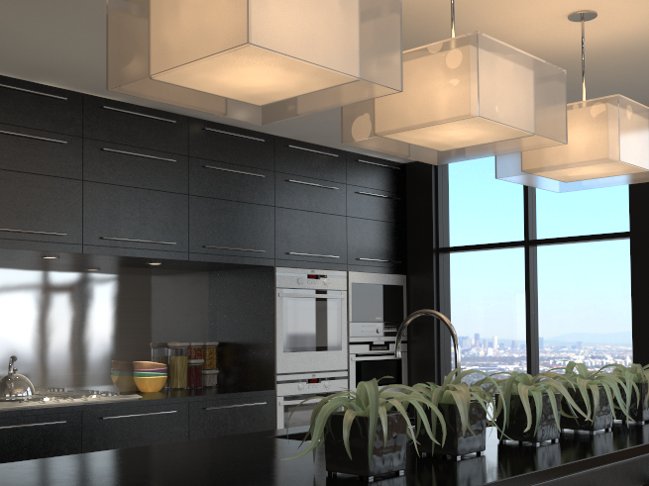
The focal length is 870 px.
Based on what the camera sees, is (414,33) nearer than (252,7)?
No

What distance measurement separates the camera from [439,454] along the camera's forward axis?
2.40 metres

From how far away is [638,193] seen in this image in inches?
221

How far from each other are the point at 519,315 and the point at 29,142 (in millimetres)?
3524

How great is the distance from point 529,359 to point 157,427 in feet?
8.73

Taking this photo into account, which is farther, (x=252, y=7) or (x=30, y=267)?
(x=30, y=267)

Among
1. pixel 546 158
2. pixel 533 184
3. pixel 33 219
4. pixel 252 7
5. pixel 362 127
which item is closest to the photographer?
pixel 252 7

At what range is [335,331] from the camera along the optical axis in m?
6.19

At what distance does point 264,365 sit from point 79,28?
2701 mm

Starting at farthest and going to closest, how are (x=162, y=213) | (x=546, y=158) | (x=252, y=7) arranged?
(x=162, y=213) > (x=546, y=158) > (x=252, y=7)

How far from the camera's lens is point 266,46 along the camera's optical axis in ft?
6.43

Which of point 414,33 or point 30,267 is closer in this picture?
point 414,33

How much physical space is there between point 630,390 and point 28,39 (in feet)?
9.71

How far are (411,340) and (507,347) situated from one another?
81 cm

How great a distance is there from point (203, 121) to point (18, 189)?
1341 mm

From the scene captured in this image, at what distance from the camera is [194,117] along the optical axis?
5.44 metres

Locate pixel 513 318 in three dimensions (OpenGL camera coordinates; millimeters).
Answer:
(1371, -546, -6282)

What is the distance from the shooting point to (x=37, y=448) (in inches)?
176

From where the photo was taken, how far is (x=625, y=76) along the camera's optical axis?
4.61m

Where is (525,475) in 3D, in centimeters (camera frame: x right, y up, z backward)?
(48, -56, -207)

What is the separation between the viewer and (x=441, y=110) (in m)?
2.67

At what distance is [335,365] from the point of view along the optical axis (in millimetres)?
6161

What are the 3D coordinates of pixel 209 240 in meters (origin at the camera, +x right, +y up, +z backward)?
(-0.71, 0.02, -5.42)
